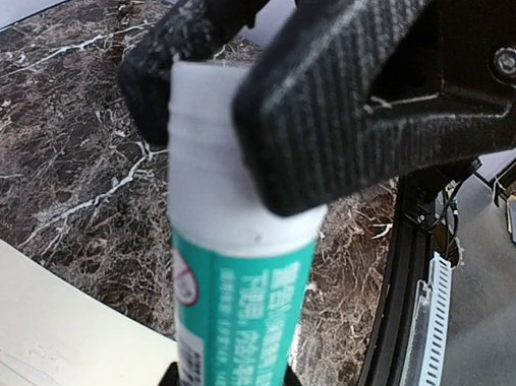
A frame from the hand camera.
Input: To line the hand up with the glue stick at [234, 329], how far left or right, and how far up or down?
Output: The offset is 0.0 inches to the right and 1.7 inches up.
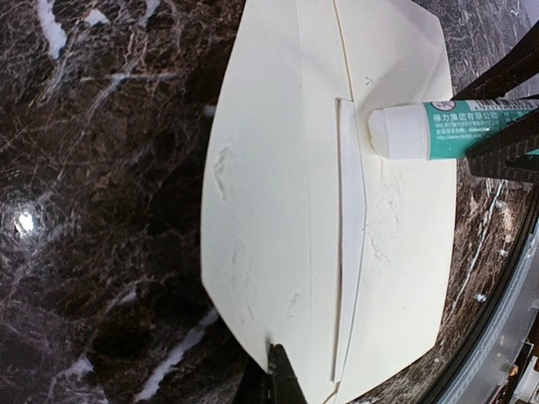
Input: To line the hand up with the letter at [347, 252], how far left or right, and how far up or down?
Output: The offset is 1.2 inches to the right and 0.9 inches up.
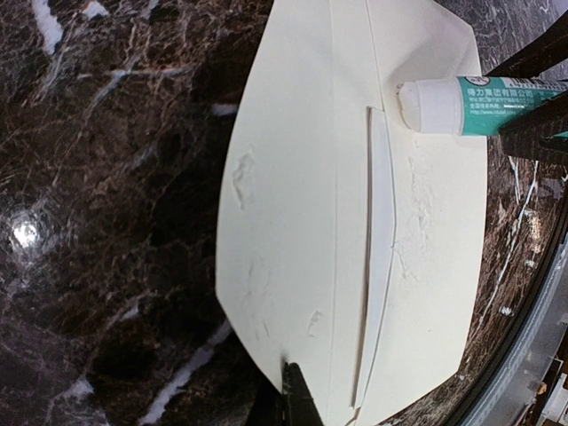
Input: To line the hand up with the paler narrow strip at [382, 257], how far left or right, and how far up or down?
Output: The offset is 1.5 inches to the right and 1.0 inches up.
